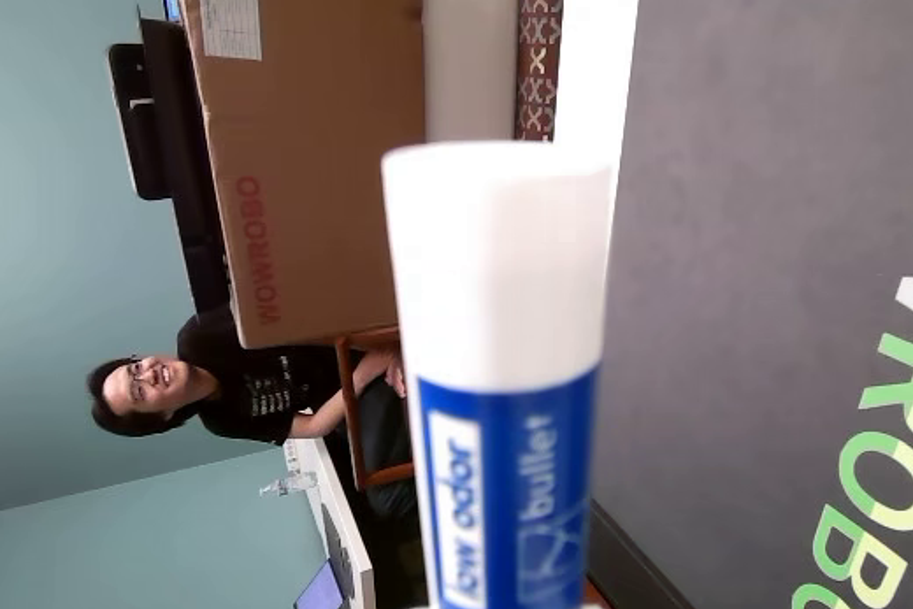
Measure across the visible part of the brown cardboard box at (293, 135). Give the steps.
Physical span ≈ 21.3 cm
Opposite edges: (210, 145), (423, 120)
Apparent span = sqrt((423 - 210)^2 + (145 - 120)^2) = 214 px
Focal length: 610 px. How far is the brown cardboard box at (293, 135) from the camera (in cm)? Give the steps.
Distance from the camera = focal length * physical span / apparent span = 610 * 21.3 / 214 = 60.7 cm
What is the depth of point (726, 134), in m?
0.28
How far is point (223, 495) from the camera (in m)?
2.56
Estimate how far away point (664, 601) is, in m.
0.39
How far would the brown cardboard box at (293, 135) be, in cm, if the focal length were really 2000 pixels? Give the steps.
Distance from the camera = focal length * physical span / apparent span = 2000 * 21.3 / 214 = 199.1 cm
